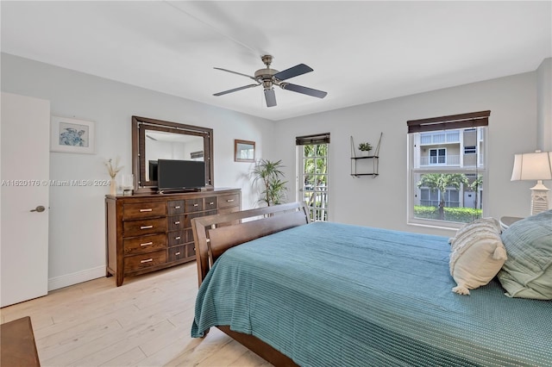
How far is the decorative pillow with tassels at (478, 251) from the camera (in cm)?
124.8
